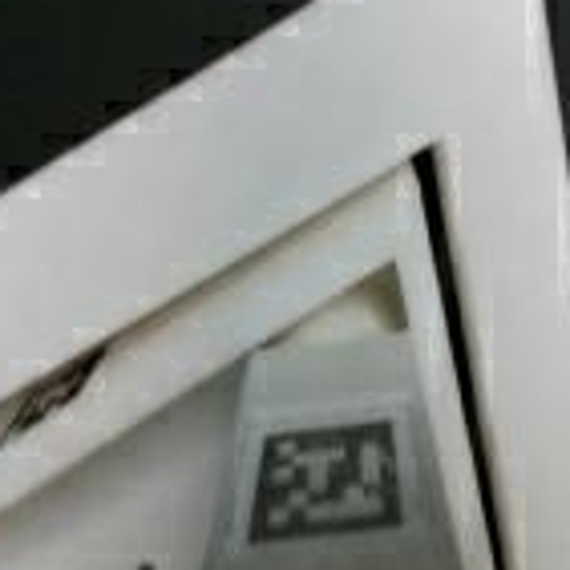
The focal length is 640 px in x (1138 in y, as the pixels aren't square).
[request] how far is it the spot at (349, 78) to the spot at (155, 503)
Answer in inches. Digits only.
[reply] 2.9
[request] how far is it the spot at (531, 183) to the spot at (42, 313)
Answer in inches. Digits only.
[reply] 3.4
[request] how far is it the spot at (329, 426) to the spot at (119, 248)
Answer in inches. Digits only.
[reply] 1.7
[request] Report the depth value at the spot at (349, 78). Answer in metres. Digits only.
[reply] 0.108
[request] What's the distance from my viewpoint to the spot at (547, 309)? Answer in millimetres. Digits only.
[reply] 110
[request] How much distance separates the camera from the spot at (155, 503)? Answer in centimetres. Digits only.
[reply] 14.8
